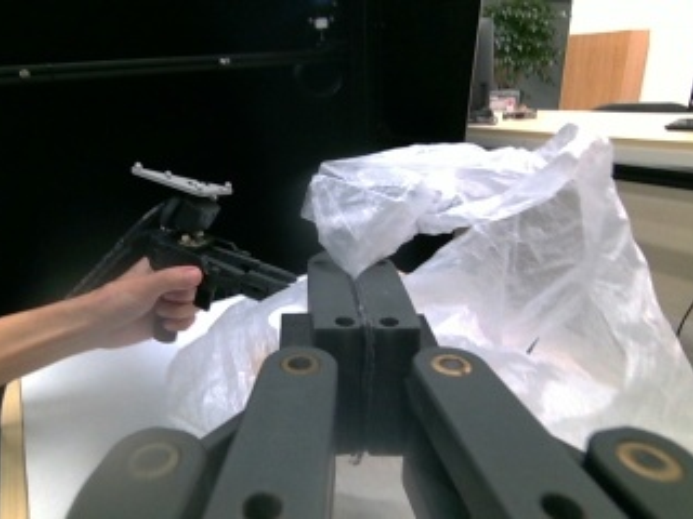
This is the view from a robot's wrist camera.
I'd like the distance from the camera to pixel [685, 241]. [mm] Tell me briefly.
Pixel [685, 241] sits 1351 mm from the camera.
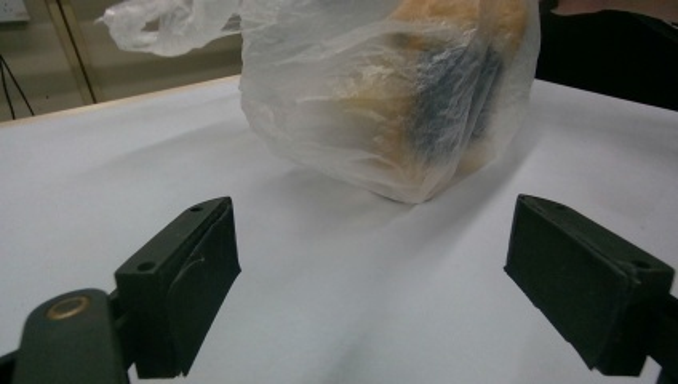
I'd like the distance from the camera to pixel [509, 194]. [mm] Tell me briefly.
Pixel [509, 194] sits 287 mm from the camera.
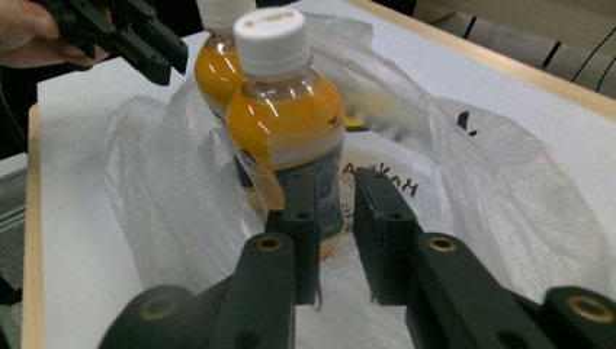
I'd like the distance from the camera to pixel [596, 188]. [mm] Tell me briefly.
Pixel [596, 188] sits 255 mm from the camera.
